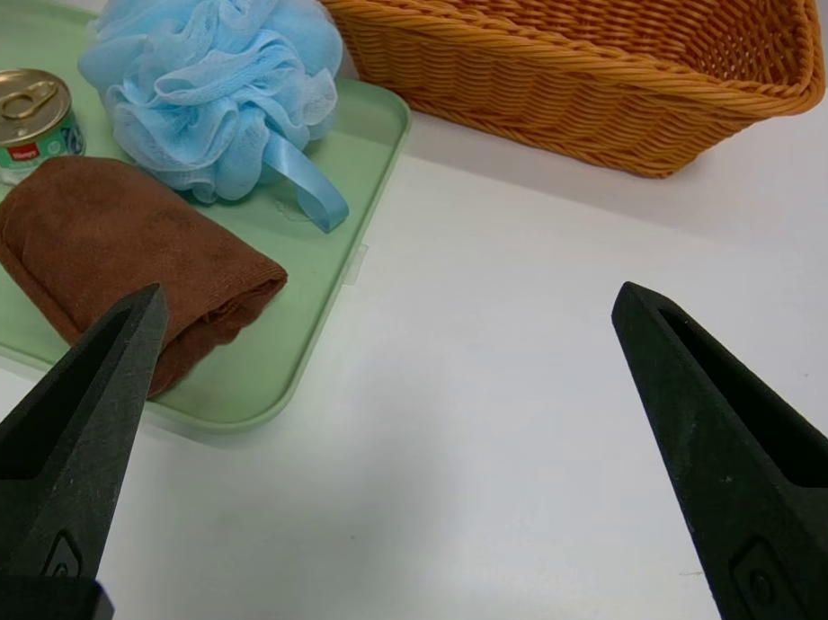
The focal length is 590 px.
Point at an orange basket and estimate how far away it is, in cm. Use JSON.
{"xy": [618, 82], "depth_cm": 30.8}
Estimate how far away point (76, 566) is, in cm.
7.8
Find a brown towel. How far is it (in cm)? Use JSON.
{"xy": [99, 234], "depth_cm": 25.8}
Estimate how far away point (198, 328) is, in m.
0.268
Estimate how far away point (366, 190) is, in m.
0.358
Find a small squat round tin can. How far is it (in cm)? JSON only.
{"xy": [11, 113], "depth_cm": 33.2}
